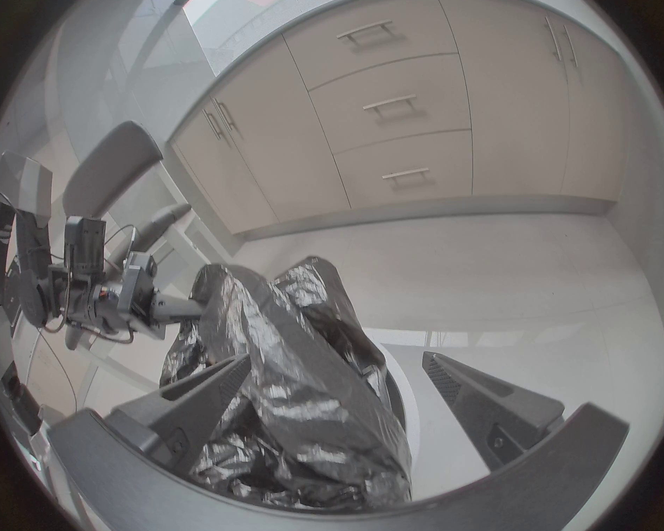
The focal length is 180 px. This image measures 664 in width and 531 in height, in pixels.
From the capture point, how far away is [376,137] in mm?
483

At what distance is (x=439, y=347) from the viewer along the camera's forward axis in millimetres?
350

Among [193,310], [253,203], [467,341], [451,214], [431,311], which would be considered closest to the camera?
[193,310]

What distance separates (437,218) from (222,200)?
3.460 ft

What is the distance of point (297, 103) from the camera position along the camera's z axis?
45.8 cm

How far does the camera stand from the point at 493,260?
0.433 meters

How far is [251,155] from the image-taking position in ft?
2.092

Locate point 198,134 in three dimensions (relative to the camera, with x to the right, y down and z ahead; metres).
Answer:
(-0.607, -0.591, 0.591)

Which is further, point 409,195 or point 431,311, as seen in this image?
point 409,195

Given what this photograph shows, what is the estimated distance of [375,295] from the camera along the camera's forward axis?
0.520 metres

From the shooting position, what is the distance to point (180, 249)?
0.245m

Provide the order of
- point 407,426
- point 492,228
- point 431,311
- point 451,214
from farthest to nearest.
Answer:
point 451,214, point 492,228, point 431,311, point 407,426

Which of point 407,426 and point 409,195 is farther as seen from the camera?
point 409,195

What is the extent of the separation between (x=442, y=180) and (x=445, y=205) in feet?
0.464

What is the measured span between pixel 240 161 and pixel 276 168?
0.178m

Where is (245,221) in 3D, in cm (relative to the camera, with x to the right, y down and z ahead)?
(-48.1, -24.5, 94.0)

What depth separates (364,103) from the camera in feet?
1.364

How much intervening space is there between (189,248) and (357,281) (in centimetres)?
46.6

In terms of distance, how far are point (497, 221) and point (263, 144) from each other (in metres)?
0.938

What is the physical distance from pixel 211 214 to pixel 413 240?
1068 millimetres

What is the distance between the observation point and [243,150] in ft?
2.056

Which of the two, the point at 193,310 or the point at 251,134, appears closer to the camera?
the point at 193,310

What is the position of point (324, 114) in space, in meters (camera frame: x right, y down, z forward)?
(-0.024, -0.472, 0.469)
